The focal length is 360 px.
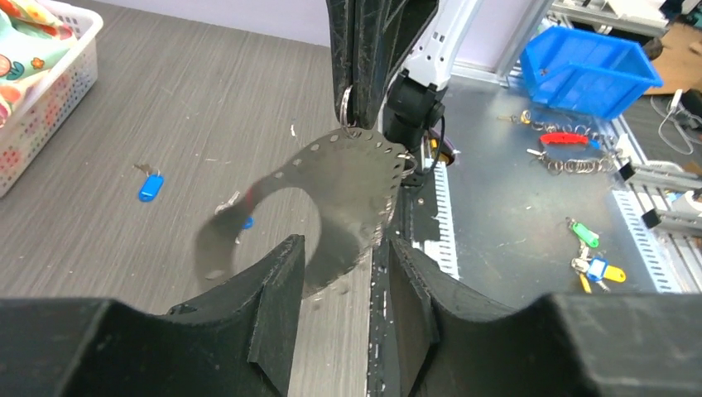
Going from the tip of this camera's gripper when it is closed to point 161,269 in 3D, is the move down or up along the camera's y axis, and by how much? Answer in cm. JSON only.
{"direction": "down", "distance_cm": 7.0}

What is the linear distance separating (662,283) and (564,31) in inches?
22.28

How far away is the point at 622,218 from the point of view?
2.113 ft

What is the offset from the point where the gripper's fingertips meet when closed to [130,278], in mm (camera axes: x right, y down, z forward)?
(-272, 79, 292)

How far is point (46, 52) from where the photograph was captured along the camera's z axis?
494mm

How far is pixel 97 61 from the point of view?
0.654m

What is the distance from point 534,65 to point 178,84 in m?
0.753

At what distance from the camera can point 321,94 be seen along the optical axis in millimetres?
705

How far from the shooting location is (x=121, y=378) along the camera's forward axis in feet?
0.121

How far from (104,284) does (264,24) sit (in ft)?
2.022

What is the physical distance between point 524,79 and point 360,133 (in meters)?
0.836

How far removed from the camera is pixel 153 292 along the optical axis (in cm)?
43.7

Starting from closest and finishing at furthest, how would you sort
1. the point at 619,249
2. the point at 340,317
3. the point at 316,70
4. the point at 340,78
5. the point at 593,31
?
the point at 340,78, the point at 340,317, the point at 619,249, the point at 316,70, the point at 593,31

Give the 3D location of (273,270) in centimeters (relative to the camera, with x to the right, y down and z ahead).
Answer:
(-2.2, 2.0, 10.3)

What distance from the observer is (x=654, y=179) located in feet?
2.305

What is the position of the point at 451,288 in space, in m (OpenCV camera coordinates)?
(0.025, 0.022, 0.089)

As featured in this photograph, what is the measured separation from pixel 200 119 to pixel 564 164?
68.9 cm

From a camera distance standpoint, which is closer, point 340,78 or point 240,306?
point 240,306

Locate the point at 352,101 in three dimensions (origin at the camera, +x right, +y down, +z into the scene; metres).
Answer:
(0.001, -0.040, 0.143)

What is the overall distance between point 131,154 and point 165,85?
0.557 ft

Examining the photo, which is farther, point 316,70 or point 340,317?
point 316,70

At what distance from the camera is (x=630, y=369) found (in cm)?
3.1

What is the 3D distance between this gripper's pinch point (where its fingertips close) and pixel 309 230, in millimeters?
380

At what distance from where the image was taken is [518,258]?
21.84 inches

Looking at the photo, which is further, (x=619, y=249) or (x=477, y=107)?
(x=477, y=107)

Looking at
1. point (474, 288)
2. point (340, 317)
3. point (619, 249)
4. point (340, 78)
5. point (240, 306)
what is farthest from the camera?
point (619, 249)

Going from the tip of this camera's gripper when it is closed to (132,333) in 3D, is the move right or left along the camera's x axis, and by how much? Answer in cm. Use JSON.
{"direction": "left", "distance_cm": 2.1}
